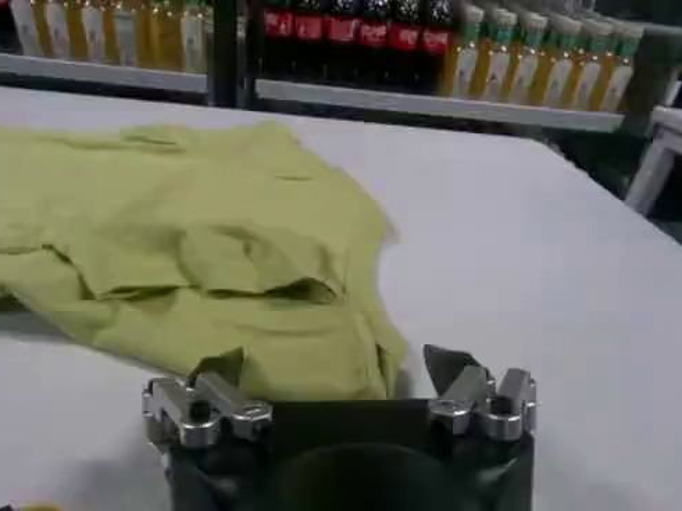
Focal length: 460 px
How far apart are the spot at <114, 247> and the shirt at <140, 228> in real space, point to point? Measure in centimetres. 2.3 cm
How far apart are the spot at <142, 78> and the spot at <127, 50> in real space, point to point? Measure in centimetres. 7.1 cm
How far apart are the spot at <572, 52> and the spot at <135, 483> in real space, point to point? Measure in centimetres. 122.7 cm
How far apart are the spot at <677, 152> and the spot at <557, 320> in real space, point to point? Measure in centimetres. 88.9 cm
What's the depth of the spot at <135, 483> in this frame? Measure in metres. 0.167 m
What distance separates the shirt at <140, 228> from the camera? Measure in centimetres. 30.8 cm
